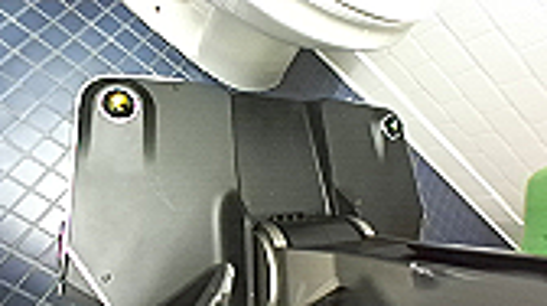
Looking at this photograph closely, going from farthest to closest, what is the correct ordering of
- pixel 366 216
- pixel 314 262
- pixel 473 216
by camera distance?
pixel 473 216 > pixel 366 216 > pixel 314 262

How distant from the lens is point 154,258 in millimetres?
389

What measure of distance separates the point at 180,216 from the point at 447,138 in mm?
1061

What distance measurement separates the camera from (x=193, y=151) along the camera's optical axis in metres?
0.46

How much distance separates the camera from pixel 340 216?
0.46 metres

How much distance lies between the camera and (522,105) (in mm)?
859

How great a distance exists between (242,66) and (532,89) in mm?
810

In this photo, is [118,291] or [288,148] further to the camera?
[288,148]

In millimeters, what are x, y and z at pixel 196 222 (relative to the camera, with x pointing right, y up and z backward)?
(-106, -91, -425)

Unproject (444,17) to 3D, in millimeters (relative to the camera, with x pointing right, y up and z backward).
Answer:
(478, 391, -790)

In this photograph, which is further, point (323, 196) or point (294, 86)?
point (294, 86)

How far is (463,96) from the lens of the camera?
36.79 inches

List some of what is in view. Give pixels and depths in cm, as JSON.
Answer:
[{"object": "floor", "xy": [40, 99], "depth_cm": 63.1}, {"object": "toilet", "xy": [245, 40], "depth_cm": 66.2}]

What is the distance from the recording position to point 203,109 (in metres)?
0.49

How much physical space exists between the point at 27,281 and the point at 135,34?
23.42 inches

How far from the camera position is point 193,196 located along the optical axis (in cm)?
43.5

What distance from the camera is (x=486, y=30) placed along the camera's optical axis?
75.7cm

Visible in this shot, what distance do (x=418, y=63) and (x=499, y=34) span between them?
0.22 m
